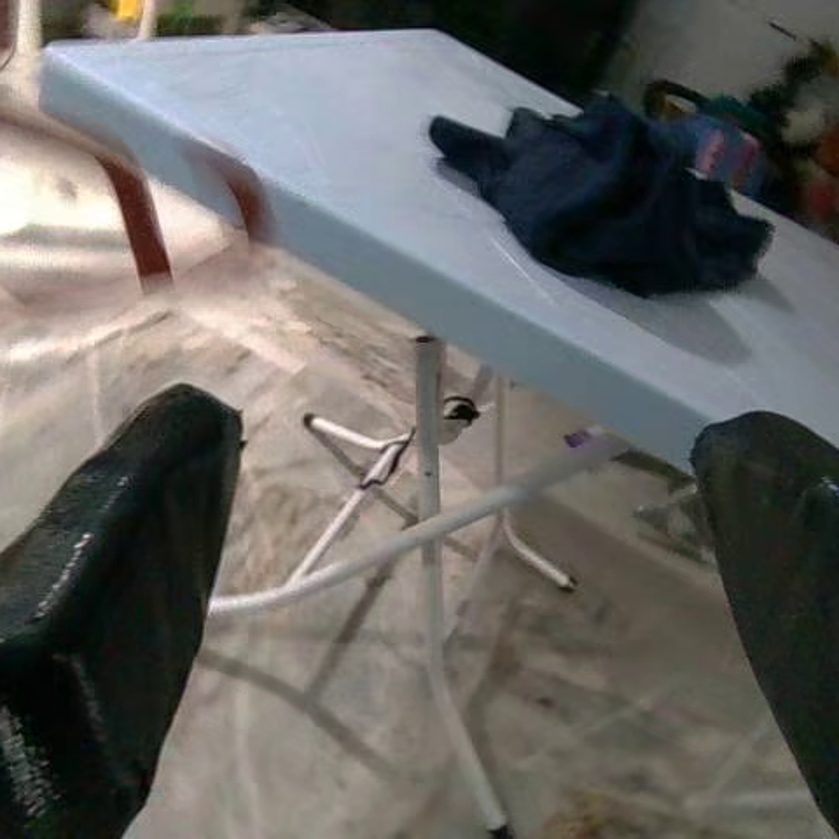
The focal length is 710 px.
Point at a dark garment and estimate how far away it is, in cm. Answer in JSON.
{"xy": [596, 193], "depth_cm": 42.6}
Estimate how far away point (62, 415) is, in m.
1.154
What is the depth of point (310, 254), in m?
0.413
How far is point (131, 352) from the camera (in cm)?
132.6
